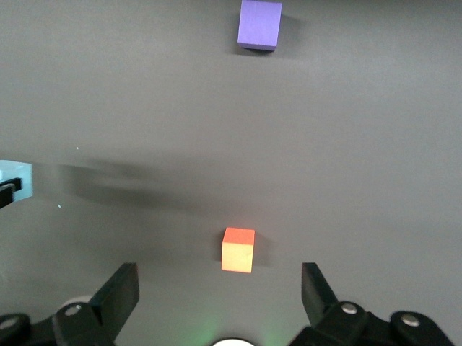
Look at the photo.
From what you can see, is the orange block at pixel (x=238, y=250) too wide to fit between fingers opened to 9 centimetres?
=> Nope
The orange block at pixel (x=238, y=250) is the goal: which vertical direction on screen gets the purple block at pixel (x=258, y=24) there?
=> Down
